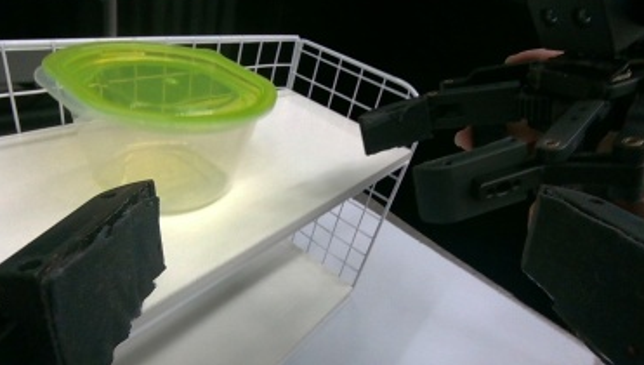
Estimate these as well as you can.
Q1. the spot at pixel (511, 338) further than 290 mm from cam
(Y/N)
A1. Y

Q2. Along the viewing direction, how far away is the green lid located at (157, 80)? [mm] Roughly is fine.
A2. 215 mm or so.

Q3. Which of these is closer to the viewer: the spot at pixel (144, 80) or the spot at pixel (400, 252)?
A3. It looks like the spot at pixel (144, 80) is nearer.

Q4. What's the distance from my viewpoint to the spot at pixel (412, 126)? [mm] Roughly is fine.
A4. Estimated at 217 mm.

